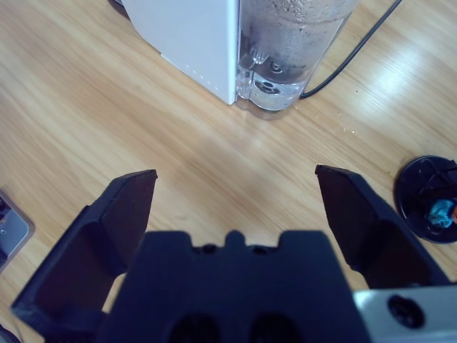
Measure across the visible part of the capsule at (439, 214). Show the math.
True size ≈ 3.1 cm
Edge pixels: (439, 227), (441, 199)
Size in the image = sqrt((441 - 439)^2 + (227 - 199)^2) = 28 px
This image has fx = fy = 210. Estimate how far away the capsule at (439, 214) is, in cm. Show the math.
Distance = focal length * true size / size in the image = 210 * 3.1 / 28 = 23.2 cm
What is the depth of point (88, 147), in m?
0.269
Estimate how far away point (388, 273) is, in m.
0.072
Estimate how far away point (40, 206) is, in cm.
25.3
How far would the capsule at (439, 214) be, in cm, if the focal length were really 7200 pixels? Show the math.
Distance = focal length * true size / size in the image = 7200 * 3.1 / 28 = 797.1 cm
